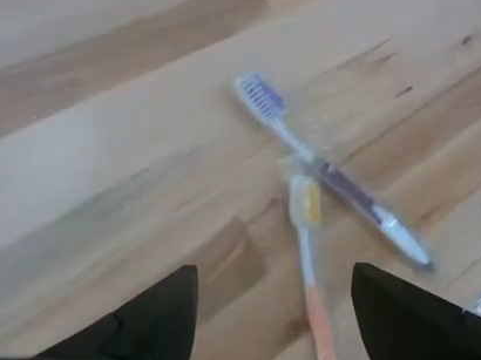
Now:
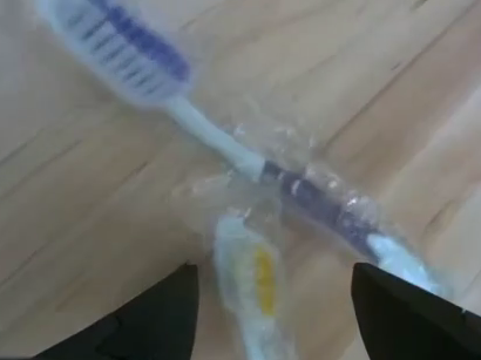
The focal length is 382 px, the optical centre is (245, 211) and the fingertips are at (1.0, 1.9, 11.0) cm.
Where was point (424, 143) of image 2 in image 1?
[424, 159]
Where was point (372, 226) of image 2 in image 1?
[375, 202]
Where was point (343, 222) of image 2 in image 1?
[358, 196]
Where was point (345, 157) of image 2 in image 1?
[360, 163]
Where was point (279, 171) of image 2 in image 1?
[322, 160]
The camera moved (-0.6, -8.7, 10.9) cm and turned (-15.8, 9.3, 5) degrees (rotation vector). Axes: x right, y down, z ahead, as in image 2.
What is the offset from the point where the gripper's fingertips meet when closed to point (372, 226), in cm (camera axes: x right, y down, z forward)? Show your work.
Match in image 1: (375, 202)
Lens distortion: small
Corrected for the turn = (375, 202) rotated by (15.8, -9.3, -5) degrees = (307, 87)
Shift in y = 87 − 226 = -139 px
Pixels from centre = 87 − 211 = -124 px
Depth = (focal length × move down − pixels from centre × move ahead) / shift = (382 × (-8.7) − (-124) × 10.9) / (-139) = (-3323.4 − (-1351.6)) / (-139) = -1971.8 / (-139) = 14.2 cm
Right of the camera = (x − centre x) × depth / focal length = (372 − 245) × 14.2 / 382 = 4.7 cm
Down from the camera = (y − centre y) × depth / focal length = (226 − 211) × 14.2 / 382 = 0.6 cm
Offset = (right, down, depth) − fingertips = (4.7, 0.6, 14.2) − (1.0, 1.9, 11.0) = (3.7, -1.3, 3.2) cm
Between the fingers? no
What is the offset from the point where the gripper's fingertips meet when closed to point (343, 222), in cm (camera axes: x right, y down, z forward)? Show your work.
Match in image 1: (358, 196)
Lens distortion: small
Corrected for the turn = (358, 196) rotated by (15.8, -9.3, -5) degrees = (291, 81)
Shift in y = 81 − 222 = -141 px
Pixels from centre = 81 − 211 = -130 px
Depth = (focal length × move down − pixels from centre × move ahead) / shift = (382 × (-8.7) − (-130) × 10.9) / (-141) = (-3323.4 − (-1417)) / (-141) = -1906.4 / (-141) = 13.5 cm
Right of the camera = (x − centre x) × depth / focal length = (343 − 245) × 13.5 / 382 = 3.5 cm
Down from the camera = (y − centre y) × depth / focal length = (222 − 211) × 13.5 / 382 = 0.4 cm
Offset = (right, down, depth) − fingertips = (3.5, 0.4, 13.5) − (1.0, 1.9, 11.0) = (2.5, -1.5, 2.5) cm
Between the fingers? no
